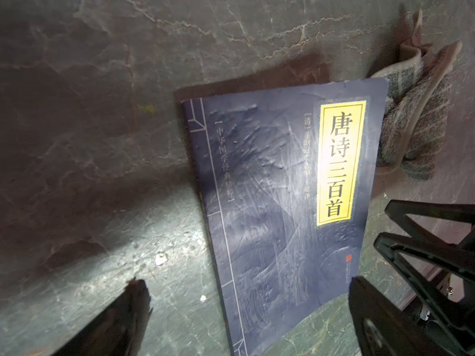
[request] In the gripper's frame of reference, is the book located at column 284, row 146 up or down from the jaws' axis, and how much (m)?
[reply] up by 0.034
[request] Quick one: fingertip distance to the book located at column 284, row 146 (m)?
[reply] 0.086
